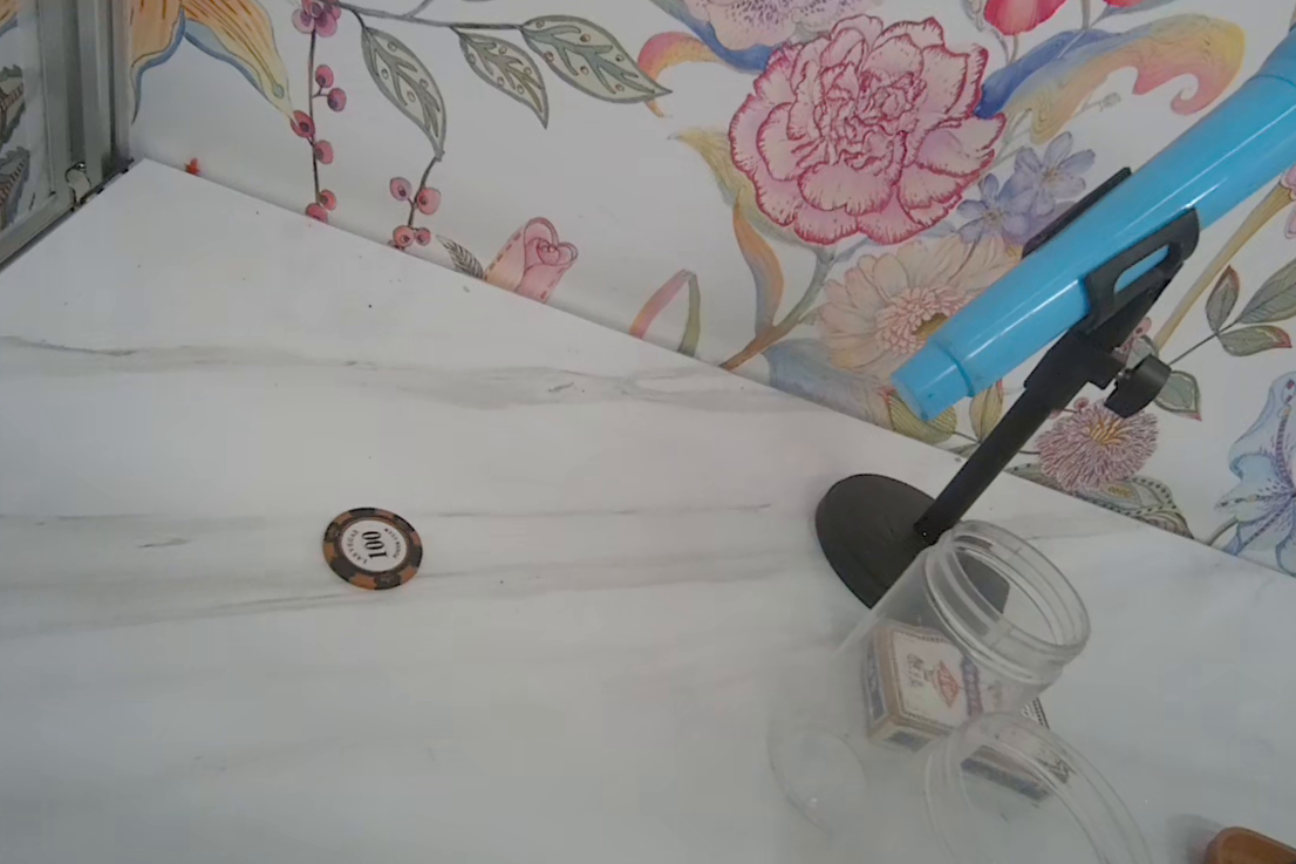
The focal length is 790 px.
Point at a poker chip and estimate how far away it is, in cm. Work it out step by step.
Position in the image: (372, 545)
Edges: (322, 548), (421, 548)
Span in the image = 421 - 322 = 99 px
Real span ≈ 3.9 cm
Distance from the camera = focal length · real span / span in the image = 790 · 3.9 / 99 = 31.1 cm
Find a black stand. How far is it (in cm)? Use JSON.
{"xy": [879, 521], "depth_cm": 44.3}
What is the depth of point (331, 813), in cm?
25.0
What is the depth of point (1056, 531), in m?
0.547
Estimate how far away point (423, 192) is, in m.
0.517
